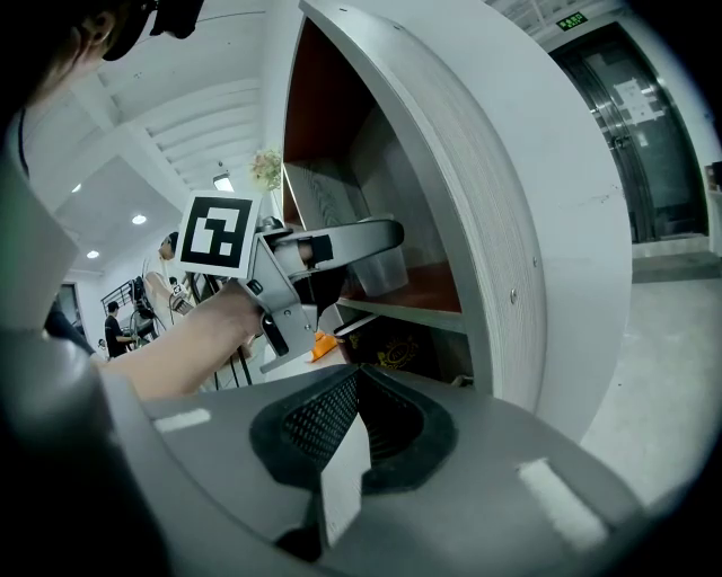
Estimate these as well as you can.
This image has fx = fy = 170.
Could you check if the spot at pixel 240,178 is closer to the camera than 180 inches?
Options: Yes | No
Yes
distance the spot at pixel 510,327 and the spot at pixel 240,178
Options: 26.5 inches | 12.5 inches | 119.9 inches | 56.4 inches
119.9 inches
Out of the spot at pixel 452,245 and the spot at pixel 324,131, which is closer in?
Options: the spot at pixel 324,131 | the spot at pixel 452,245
the spot at pixel 452,245
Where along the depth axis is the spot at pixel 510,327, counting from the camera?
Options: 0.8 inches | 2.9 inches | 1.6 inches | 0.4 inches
2.9 inches
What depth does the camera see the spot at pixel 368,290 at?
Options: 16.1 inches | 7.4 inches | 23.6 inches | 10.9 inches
7.4 inches
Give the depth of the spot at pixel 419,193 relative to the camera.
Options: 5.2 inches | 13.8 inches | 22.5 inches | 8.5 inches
8.5 inches
